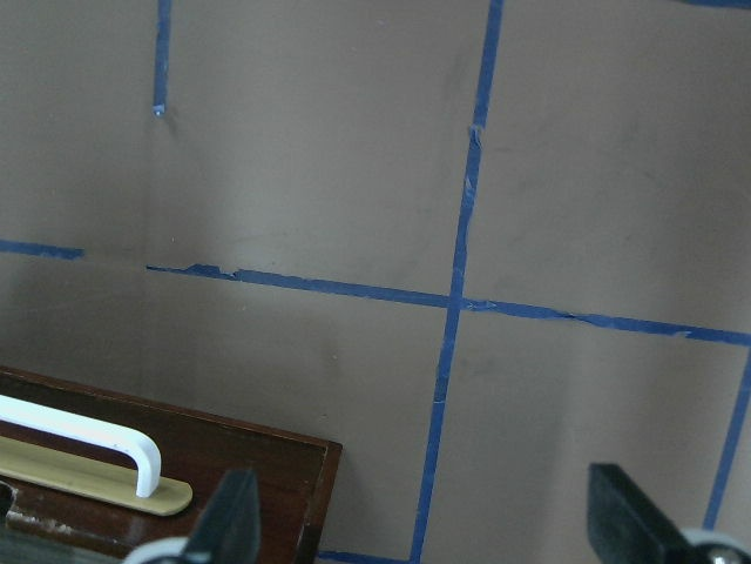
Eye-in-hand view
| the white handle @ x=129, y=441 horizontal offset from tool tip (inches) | left: 6 |
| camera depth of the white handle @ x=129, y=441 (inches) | 11 |
